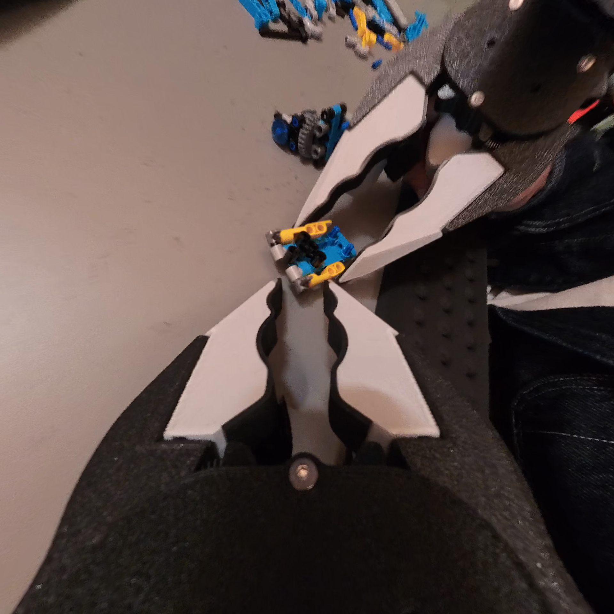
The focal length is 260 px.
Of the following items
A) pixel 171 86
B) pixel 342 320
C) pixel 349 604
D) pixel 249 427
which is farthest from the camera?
pixel 171 86

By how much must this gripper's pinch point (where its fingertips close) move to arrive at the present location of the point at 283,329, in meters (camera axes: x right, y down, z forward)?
(-0.015, 0.028, 0.006)

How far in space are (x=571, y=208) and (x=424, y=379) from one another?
0.915ft

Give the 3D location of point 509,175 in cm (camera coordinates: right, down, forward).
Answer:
(10.3, -6.7, 13.1)

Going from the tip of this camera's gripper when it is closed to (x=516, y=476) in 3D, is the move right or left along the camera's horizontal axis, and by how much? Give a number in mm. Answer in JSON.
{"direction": "right", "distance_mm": 46}

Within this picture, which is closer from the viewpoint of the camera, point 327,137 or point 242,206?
point 242,206

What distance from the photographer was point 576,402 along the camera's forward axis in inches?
6.68

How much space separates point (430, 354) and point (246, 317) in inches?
5.45

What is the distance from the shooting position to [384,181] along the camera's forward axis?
0.251 m

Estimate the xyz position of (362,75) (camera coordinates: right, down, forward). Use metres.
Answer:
(0.061, -0.256, 0.285)

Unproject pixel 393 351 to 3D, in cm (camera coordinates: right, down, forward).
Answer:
(2.9, 1.5, 8.7)

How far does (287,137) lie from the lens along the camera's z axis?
192 millimetres

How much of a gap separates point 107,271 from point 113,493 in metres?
0.106

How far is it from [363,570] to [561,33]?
0.214 metres

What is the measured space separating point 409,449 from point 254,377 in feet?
0.147

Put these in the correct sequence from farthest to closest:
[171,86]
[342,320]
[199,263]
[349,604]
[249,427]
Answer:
[171,86]
[199,263]
[342,320]
[249,427]
[349,604]

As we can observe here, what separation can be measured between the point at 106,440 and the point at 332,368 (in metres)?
0.119

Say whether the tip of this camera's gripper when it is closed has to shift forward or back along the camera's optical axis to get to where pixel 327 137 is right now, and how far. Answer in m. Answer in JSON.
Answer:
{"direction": "forward", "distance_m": 0.044}

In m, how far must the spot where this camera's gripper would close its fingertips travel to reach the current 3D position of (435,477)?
0.114

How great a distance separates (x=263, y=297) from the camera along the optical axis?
11.5cm

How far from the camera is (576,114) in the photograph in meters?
1.657

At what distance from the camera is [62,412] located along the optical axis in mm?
103

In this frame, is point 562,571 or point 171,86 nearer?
point 562,571

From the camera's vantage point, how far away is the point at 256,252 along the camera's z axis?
0.539ft

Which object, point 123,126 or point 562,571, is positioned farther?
point 123,126

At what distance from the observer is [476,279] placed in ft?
0.745

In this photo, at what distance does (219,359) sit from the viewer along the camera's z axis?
83 mm
